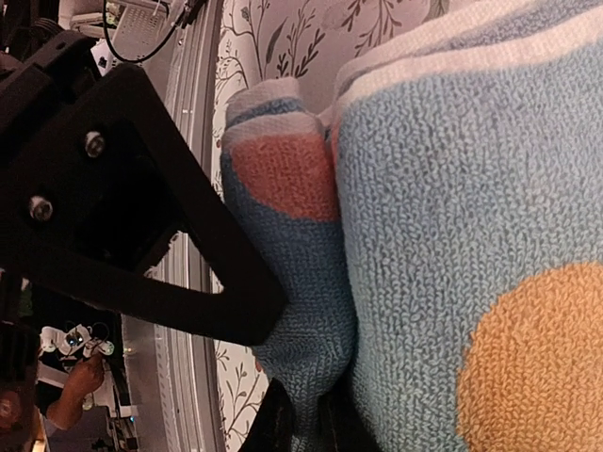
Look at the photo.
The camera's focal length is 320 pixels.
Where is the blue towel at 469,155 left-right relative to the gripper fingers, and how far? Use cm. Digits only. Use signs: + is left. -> -3.4
